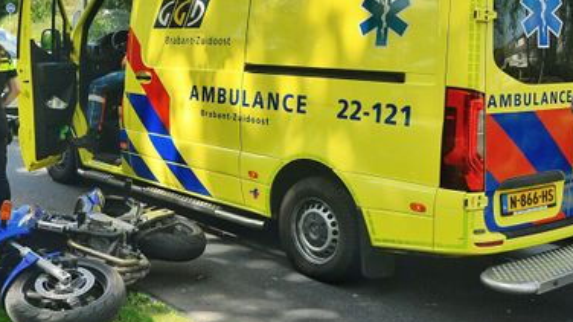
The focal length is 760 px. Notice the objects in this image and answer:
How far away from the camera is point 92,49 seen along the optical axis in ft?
23.9

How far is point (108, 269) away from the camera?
13.7 feet

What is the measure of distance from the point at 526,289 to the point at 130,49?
3790 mm

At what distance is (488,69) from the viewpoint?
4472 mm

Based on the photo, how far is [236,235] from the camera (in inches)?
255

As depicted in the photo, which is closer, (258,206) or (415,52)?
(415,52)

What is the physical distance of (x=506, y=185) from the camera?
4.67 metres

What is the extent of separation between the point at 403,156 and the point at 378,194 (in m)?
0.30

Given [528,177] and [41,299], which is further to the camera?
[528,177]

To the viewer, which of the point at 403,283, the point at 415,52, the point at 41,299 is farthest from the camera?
the point at 403,283

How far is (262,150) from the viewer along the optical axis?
18.2 ft

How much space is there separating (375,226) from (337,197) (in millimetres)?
342

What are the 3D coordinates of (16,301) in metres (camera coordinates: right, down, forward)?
(-1.39, 0.73, 3.83)

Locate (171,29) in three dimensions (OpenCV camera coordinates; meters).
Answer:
(-0.94, -1.08, 6.16)

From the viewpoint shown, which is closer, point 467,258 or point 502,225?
point 502,225

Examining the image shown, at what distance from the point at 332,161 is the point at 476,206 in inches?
37.9

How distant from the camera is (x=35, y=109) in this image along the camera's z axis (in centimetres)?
648

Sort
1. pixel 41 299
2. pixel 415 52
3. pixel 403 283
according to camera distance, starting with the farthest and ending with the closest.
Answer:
pixel 403 283 → pixel 415 52 → pixel 41 299

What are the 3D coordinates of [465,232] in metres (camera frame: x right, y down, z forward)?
(1.00, 0.40, 4.55)

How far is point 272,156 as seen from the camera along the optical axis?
5.48m

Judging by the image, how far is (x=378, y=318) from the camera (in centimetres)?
484

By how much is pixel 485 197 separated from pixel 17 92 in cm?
339

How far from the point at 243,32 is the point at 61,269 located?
2.37 metres
